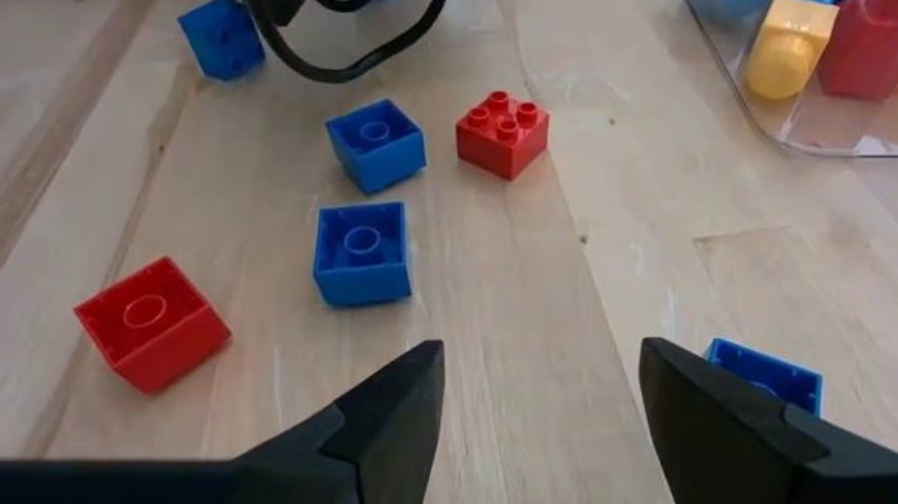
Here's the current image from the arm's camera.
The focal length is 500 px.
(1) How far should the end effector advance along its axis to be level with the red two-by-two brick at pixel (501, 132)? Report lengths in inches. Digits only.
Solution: 5.2
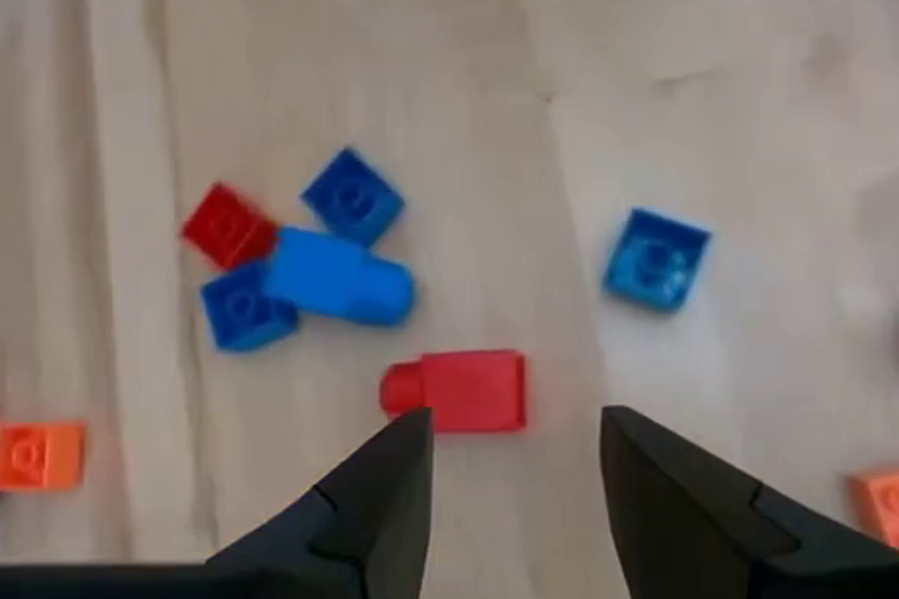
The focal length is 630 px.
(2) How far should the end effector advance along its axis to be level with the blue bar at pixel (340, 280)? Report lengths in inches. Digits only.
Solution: 6.0
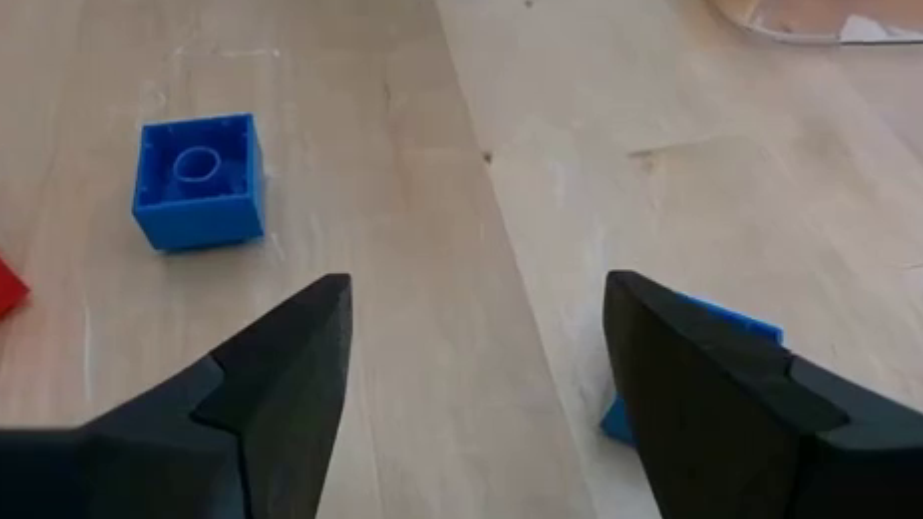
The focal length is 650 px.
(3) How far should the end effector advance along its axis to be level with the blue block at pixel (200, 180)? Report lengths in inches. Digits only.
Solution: 2.8
